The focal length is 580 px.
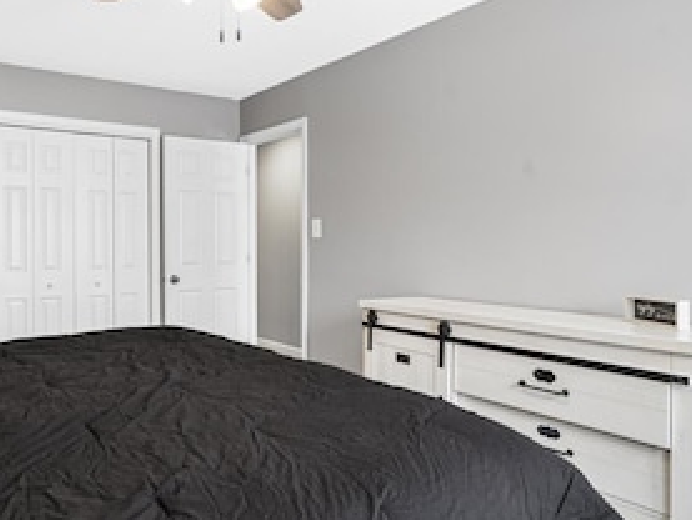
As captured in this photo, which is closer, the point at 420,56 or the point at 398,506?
the point at 398,506

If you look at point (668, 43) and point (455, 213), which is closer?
point (668, 43)

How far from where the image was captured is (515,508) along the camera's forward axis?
1.22 metres

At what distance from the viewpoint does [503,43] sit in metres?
3.06

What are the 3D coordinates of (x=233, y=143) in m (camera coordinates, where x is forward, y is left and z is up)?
(4.65, 0.97, 0.95)

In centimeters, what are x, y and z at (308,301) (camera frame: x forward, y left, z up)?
(427, 33, -30)

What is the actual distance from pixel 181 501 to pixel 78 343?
52.2 inches

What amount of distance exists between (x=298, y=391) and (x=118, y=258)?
295 cm

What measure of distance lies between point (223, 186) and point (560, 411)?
3.02 meters

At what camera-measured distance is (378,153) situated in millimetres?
3701

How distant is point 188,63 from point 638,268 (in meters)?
2.81

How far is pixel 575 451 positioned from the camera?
2373 mm

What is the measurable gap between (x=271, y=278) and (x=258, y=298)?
8.8 inches

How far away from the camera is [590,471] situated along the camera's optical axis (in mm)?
2339

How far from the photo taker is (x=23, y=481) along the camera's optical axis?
0.92 meters

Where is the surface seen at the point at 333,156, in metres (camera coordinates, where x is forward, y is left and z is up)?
(4.00, 0.14, 0.70)

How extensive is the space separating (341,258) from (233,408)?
8.71ft

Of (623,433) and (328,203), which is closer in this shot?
(623,433)

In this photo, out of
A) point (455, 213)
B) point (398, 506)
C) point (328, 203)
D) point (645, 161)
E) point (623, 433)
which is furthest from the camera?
point (328, 203)

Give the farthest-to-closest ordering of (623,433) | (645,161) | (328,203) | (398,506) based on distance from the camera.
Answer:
(328,203) → (645,161) → (623,433) → (398,506)

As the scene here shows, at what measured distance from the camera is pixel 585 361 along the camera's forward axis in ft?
7.52

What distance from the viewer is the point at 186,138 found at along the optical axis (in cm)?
437

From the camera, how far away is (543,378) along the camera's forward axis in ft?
7.92
